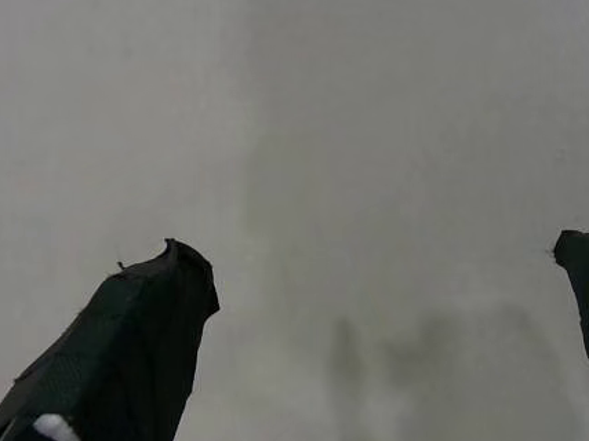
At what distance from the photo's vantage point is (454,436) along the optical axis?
20.3 centimetres

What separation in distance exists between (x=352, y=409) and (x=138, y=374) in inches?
6.51

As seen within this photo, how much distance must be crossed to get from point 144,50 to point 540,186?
192 millimetres

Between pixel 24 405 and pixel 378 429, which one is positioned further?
pixel 378 429

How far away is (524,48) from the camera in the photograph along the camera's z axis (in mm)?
183

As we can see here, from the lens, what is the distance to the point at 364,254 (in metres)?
0.22

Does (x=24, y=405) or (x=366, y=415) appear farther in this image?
(x=366, y=415)

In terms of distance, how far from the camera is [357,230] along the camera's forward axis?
0.723 ft

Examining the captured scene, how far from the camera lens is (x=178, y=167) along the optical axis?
0.881 ft

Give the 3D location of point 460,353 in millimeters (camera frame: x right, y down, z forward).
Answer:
(59, 48, 200)

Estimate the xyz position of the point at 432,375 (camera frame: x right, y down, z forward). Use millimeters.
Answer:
(51, 57, 207)

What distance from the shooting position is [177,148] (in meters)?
0.27

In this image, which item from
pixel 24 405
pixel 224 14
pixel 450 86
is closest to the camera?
pixel 24 405

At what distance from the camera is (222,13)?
0.25 m

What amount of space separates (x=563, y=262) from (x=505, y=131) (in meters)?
0.10

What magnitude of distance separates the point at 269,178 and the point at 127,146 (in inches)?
3.30

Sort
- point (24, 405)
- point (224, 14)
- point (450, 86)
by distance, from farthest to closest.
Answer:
point (224, 14) → point (450, 86) → point (24, 405)

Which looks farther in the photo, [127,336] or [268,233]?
[268,233]

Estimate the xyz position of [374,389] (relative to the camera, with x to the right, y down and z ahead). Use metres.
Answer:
(0.031, 0.065, 0.219)

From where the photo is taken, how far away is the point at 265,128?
24.2cm

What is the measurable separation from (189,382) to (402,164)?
0.14m

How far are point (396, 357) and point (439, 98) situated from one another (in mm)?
97

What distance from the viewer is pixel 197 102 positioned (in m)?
0.26
